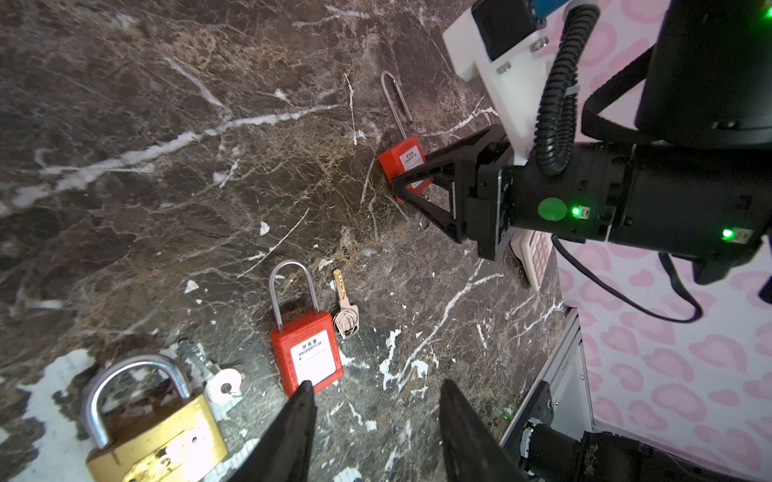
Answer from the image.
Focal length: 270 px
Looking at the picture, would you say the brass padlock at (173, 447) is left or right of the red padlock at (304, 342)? Left.
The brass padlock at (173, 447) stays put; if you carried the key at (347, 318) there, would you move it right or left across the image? Left.
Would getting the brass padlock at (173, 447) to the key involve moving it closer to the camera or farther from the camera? Farther.
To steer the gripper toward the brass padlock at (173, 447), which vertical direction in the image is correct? Down.
